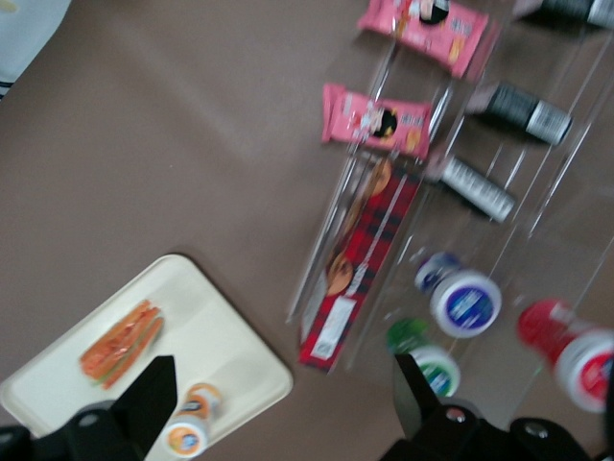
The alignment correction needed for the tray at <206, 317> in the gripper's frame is 13.9 centimeters left and 11.4 centimeters down.
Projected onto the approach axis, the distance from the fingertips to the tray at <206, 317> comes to 35.0 centimeters.
